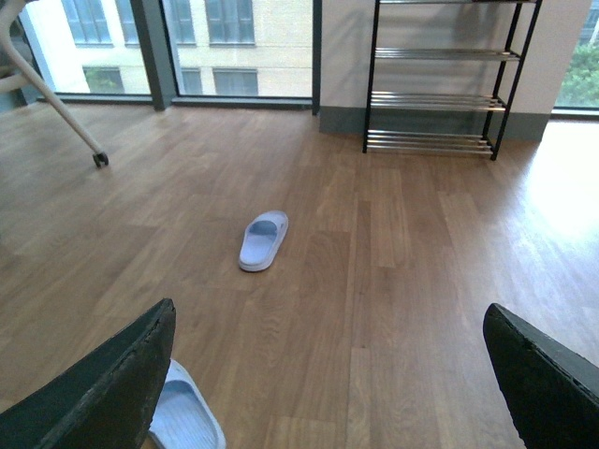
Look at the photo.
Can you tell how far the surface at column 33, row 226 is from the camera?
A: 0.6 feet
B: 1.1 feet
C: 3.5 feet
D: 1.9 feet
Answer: C
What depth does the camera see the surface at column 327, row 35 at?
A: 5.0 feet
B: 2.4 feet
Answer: A
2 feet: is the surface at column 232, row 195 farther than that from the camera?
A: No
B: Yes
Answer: B
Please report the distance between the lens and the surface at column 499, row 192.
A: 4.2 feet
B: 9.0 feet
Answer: A
